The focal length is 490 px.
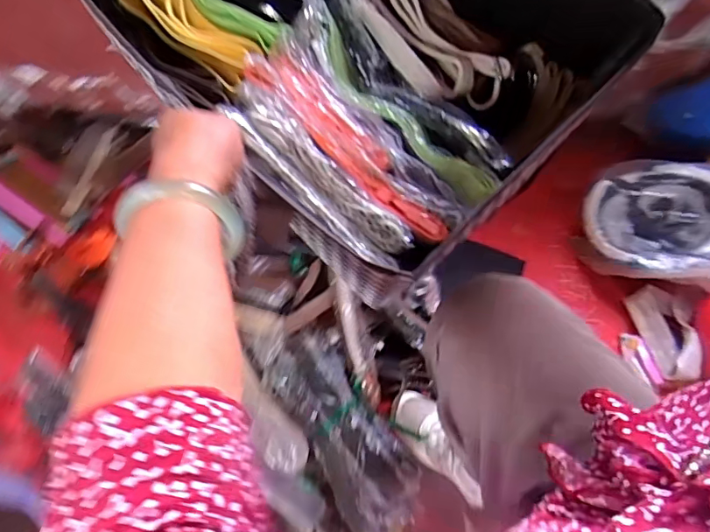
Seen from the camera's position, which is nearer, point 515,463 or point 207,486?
point 207,486

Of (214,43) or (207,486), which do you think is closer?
(207,486)

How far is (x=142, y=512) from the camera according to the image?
0.172 meters

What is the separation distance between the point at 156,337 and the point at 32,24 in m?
1.113

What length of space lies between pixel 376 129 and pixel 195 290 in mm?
245

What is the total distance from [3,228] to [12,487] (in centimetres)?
47.3

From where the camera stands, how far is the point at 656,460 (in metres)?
0.247

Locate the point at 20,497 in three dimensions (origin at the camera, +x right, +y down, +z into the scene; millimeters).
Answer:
(-487, 335, 675)

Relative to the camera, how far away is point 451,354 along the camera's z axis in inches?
17.96

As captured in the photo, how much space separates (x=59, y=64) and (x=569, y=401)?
122.5 cm

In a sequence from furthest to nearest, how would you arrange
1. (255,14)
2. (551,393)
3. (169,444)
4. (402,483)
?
(402,483) → (255,14) → (551,393) → (169,444)

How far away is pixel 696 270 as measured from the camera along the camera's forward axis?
0.885 meters

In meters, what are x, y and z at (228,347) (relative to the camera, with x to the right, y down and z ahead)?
(-0.065, 0.041, 0.244)

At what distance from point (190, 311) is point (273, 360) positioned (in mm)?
505

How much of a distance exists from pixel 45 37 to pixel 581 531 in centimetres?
126.1

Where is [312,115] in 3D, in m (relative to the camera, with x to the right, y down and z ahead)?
(-0.040, -0.135, 0.426)

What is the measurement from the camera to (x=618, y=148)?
1.086 metres

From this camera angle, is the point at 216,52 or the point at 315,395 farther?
the point at 315,395

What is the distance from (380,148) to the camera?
16.40 inches

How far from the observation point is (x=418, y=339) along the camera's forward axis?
2.802 feet

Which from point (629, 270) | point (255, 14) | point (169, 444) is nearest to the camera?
point (169, 444)

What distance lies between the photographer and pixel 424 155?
0.422 m

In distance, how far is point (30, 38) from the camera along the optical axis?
3.287 feet
